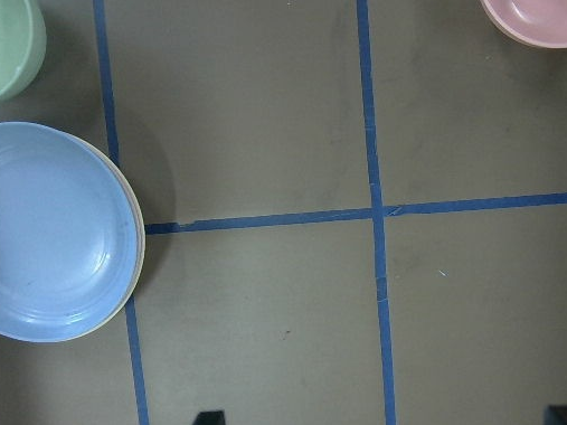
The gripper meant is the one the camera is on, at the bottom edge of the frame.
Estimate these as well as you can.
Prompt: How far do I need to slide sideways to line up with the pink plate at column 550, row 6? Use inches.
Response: That's 6.7 inches right.

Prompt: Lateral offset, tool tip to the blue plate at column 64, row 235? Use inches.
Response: 11.2 inches left, roughly.

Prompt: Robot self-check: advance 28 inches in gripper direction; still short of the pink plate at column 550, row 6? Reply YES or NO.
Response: NO

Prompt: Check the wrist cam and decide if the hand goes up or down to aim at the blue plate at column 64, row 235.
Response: Should be up.

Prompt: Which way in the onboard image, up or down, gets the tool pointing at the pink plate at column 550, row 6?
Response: Shift up.

